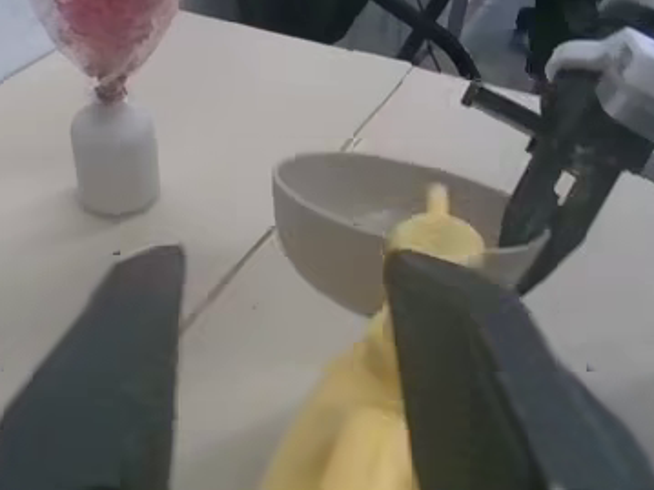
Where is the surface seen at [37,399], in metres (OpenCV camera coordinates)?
(-0.027, 0.014, 0.063)

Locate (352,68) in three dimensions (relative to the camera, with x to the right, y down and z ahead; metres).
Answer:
(0.027, -0.197, 0.806)

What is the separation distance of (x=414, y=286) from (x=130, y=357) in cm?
3.7

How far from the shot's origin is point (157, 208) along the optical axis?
595 millimetres

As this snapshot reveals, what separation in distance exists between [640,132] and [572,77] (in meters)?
0.037

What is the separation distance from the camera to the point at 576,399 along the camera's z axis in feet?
0.219

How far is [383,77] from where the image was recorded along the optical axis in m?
0.792

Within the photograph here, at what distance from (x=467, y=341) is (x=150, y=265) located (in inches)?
1.51

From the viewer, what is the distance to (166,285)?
82 mm

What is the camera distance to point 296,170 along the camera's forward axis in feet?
1.242

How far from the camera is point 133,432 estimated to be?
60 millimetres

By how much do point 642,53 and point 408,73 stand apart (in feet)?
1.766

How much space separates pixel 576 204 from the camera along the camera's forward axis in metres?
0.334

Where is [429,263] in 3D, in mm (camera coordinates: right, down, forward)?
(12, 2, 92)

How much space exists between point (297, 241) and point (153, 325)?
0.247 meters

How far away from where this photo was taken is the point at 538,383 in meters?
0.068

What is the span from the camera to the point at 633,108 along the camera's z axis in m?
0.290
